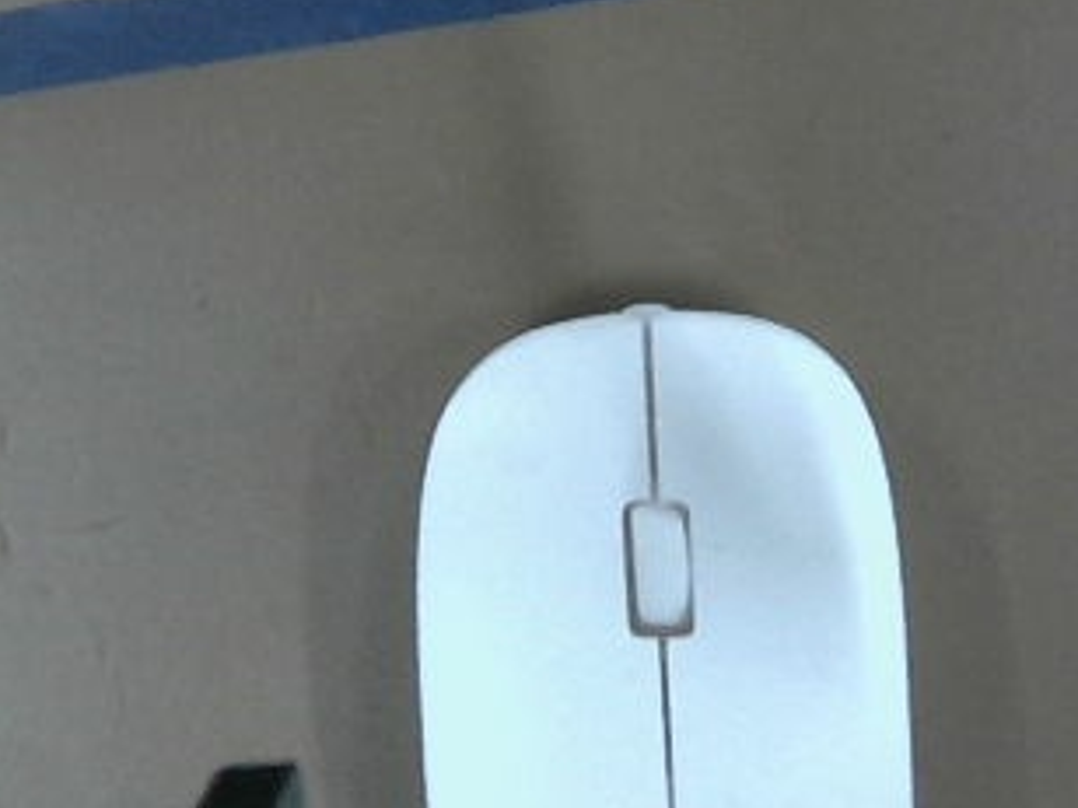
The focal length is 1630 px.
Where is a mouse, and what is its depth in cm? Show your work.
Pixel: (656, 571)
Opposite edges: (418, 673), (908, 673)
Size in pixels = 908 - 418 = 490 px
Actual size ≈ 5.7 cm
Distance = focal length × actual size / size in pixels = 1630 × 5.7 / 490 = 19.0 cm
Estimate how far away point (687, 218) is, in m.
0.199
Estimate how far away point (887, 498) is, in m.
0.188
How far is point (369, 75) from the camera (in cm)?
19.5
